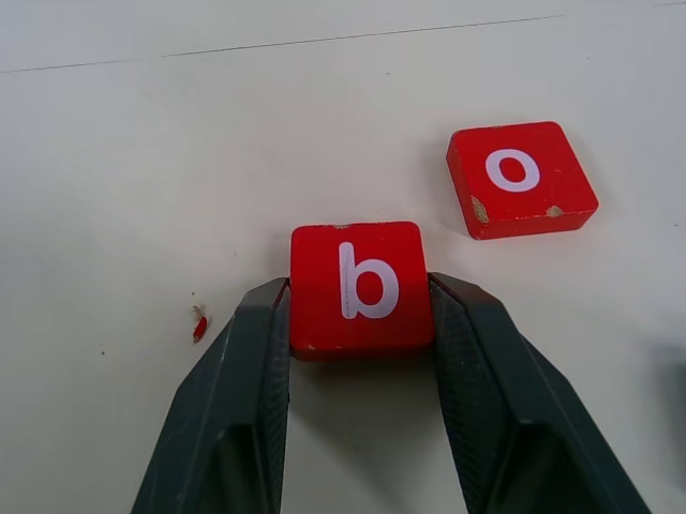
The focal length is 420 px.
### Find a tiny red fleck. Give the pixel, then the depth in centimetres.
(198, 326), 11 cm

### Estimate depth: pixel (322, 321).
9 cm

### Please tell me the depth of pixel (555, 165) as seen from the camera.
11 cm

